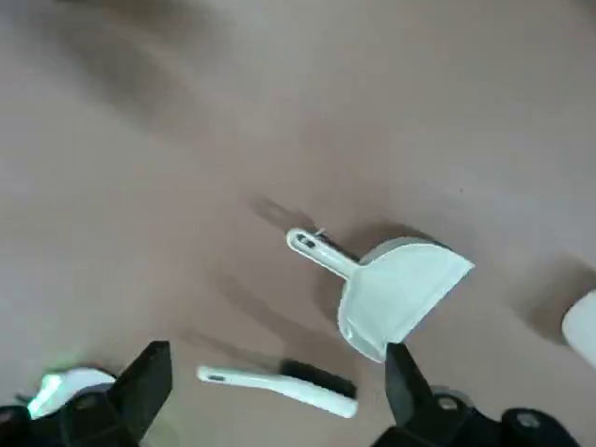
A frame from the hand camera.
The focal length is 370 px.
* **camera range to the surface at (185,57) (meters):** 0.524
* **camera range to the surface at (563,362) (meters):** 0.635
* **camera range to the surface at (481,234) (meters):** 0.578
